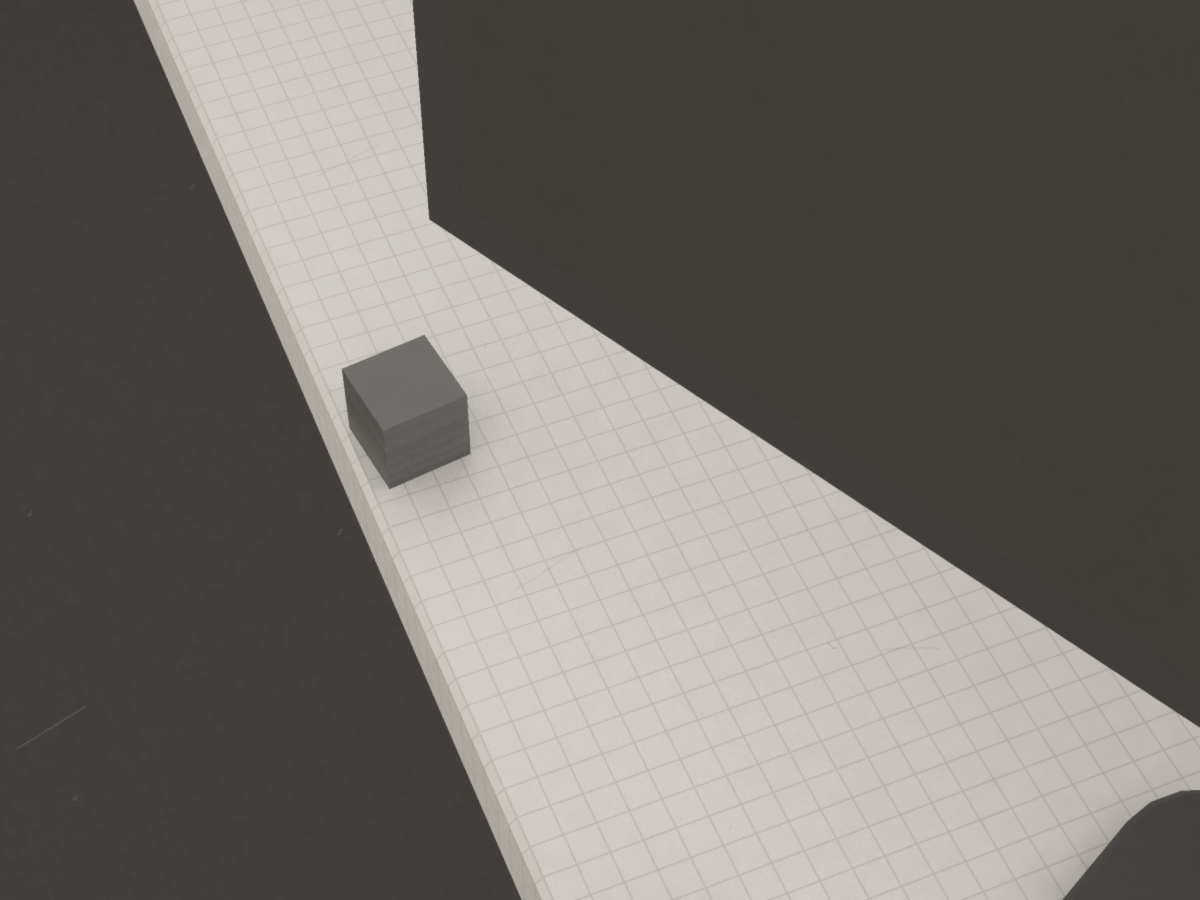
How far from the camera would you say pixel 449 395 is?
54.9cm

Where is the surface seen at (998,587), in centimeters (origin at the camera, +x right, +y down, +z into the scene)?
(6.6, 2.3, 35.8)

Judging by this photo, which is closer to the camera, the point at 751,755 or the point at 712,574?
the point at 751,755

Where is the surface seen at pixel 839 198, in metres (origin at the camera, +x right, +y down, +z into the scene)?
(0.036, -0.038, 0.325)

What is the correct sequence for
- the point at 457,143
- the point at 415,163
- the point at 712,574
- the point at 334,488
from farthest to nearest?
1. the point at 334,488
2. the point at 415,163
3. the point at 712,574
4. the point at 457,143

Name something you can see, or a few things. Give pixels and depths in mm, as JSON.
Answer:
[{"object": "block", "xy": [407, 411], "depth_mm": 546}]

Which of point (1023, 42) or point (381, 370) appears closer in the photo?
point (1023, 42)

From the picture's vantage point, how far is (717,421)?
0.576 metres

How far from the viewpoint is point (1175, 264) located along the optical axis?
0.937 ft

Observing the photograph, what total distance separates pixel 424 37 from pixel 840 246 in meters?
0.091

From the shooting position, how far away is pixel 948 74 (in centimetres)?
29.3

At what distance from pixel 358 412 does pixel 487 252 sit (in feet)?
0.522

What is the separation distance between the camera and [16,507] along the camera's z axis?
143.9 centimetres

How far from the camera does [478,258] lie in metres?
0.613

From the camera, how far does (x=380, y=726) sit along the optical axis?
133.4 cm

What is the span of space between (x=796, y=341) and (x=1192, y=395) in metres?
0.075

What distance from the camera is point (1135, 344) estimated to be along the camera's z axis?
300mm

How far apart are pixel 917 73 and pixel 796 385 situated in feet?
0.253
